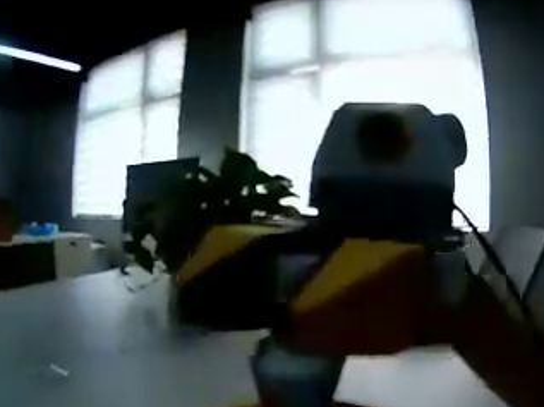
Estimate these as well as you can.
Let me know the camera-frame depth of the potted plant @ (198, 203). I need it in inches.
30.9 inches.
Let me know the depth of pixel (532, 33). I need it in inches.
69.3 inches.
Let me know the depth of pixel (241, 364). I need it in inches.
18.7 inches.
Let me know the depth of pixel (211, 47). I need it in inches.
113.8 inches.
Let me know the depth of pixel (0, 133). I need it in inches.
145.4 inches.
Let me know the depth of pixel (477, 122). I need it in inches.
78.2 inches.
